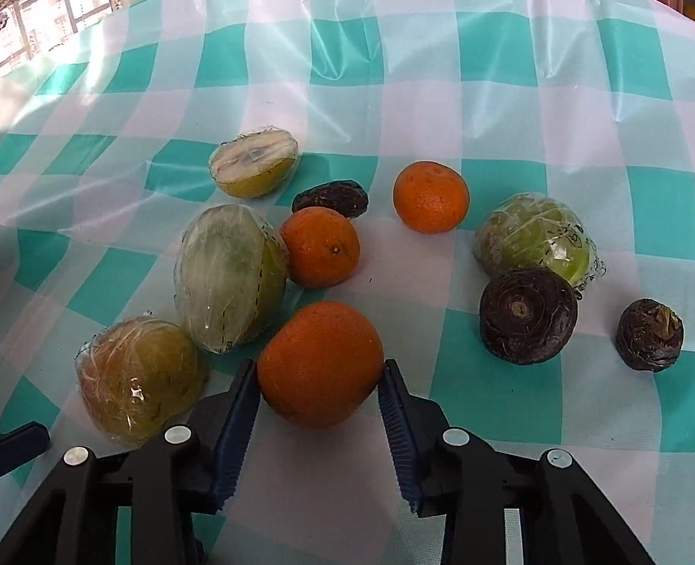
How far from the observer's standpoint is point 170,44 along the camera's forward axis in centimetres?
24.9

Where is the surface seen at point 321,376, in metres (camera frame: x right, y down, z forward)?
(-0.008, 0.028, 0.103)

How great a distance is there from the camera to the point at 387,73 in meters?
0.224

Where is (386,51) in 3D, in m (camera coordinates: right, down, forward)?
(0.031, -0.168, 0.216)

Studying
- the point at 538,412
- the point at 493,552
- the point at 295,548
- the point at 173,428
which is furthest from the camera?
the point at 538,412

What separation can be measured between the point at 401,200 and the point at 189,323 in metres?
0.120

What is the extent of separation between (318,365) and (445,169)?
5.05 inches

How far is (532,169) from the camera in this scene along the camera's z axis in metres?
0.194

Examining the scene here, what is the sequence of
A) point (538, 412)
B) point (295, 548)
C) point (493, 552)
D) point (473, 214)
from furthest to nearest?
point (473, 214) → point (538, 412) → point (295, 548) → point (493, 552)

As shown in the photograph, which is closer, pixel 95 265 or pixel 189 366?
pixel 189 366

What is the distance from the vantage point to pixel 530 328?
12.4cm

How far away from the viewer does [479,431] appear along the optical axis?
120mm

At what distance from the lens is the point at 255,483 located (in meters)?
0.114

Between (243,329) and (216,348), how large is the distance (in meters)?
0.017

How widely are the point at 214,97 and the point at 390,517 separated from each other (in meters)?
0.312

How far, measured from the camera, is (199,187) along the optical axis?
242 millimetres

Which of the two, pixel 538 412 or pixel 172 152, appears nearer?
pixel 538 412

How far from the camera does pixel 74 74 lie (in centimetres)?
26.0

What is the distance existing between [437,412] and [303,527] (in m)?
0.066

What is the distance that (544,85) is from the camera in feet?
0.608

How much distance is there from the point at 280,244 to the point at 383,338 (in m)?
0.059

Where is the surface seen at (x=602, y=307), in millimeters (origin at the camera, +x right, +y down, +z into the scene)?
(130, 13, 145)

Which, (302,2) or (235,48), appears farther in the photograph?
(235,48)
